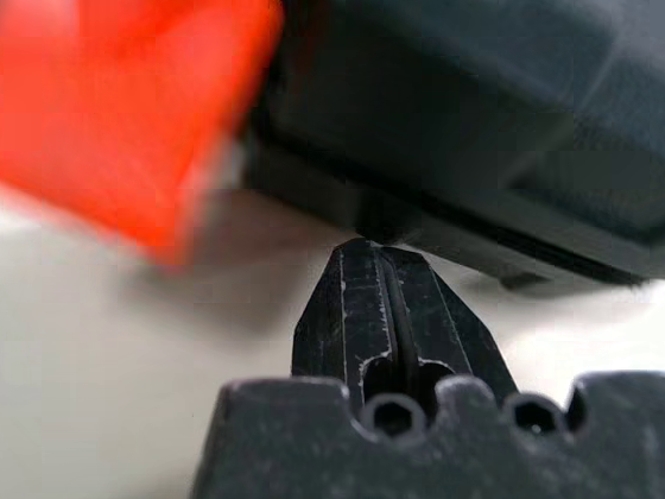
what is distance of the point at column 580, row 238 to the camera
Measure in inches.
3.2 in.
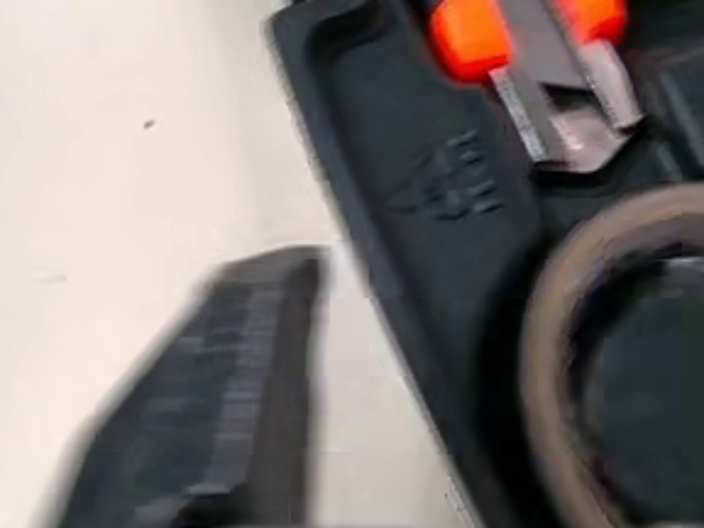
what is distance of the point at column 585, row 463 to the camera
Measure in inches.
4.5 in.
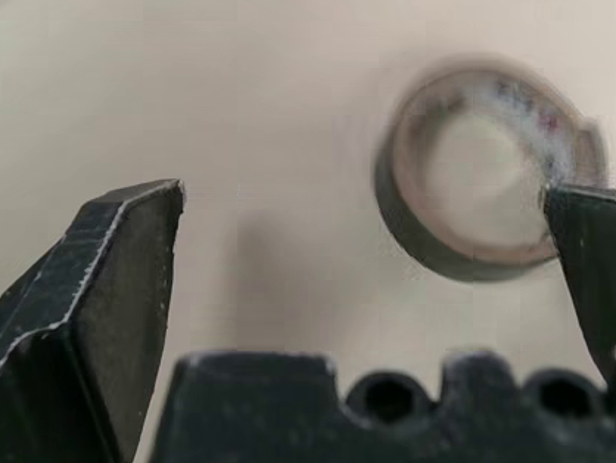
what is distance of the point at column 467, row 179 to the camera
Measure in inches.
5.2 in.
